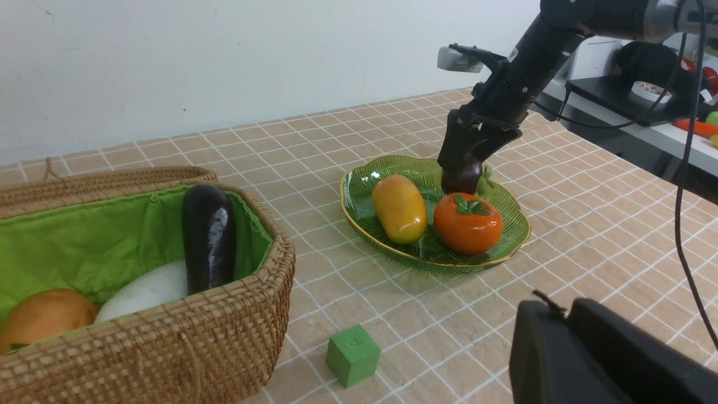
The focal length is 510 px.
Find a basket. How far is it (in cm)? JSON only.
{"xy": [188, 351], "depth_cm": 34.9}
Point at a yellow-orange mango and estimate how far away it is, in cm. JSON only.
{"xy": [397, 201], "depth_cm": 62.3}
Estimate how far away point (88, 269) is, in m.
0.44
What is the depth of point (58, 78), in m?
0.65
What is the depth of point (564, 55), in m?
0.55
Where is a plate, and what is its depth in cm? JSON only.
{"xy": [427, 256], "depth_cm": 61.2}
